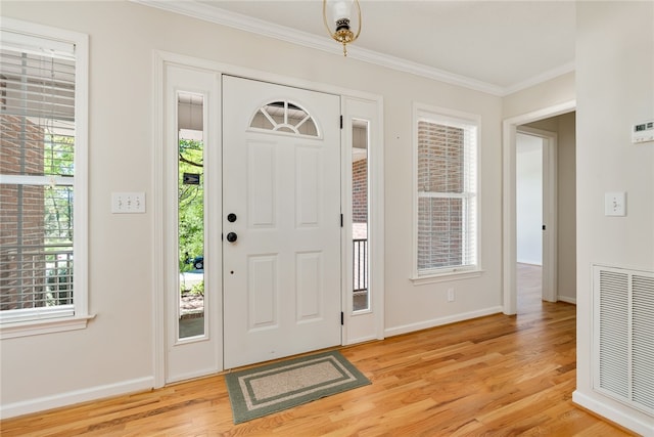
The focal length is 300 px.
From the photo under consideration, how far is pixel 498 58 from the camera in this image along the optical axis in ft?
9.15

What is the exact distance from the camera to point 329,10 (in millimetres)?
2088

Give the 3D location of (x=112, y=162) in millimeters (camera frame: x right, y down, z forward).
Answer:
(-1345, -353, 1876)

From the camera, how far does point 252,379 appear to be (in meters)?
2.07

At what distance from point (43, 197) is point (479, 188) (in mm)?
3721

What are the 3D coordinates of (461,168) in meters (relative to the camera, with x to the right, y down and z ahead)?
(1.48, -0.55, 3.29)

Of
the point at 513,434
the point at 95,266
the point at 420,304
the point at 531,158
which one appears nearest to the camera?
the point at 513,434

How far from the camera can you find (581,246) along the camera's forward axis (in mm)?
1796

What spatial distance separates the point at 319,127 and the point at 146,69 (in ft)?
4.09

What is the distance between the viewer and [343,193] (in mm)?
2570

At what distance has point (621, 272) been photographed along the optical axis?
1621mm

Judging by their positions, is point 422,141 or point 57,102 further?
point 422,141

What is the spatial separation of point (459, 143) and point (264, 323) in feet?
8.90

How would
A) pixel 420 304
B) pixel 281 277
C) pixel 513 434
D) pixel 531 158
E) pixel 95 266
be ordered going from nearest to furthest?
pixel 513 434
pixel 95 266
pixel 281 277
pixel 420 304
pixel 531 158

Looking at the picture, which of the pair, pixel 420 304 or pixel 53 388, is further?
pixel 420 304

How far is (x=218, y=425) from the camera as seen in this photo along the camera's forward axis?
1633 mm

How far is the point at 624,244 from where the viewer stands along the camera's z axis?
161 cm

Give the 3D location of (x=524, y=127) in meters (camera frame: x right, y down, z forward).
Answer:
(2.52, -1.16, 3.80)

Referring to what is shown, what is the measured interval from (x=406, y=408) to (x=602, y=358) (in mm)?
1162

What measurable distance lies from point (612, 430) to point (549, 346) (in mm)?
1065

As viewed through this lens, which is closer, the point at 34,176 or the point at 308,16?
the point at 34,176

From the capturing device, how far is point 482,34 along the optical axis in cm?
240

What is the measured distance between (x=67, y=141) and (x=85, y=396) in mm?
1556
